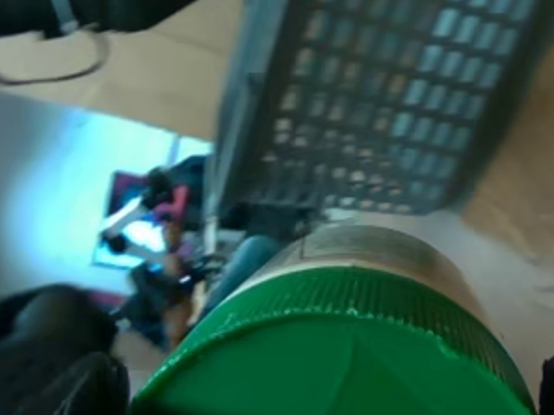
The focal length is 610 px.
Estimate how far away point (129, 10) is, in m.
0.337
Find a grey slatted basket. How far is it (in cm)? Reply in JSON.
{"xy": [406, 13], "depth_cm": 54.4}
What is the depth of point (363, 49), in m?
0.552
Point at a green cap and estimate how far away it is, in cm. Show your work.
Location: (341, 393)
Opposite edges: (147, 385), (522, 383)
Apparent size = sqrt((522 - 147)^2 + (385 - 383)^2) = 375 px
Physical size: about 5.6 cm
Depth = focal length * physical size / apparent size = 610 * 5.6 / 375 = 9.1 cm
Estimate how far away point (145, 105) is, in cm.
89.1
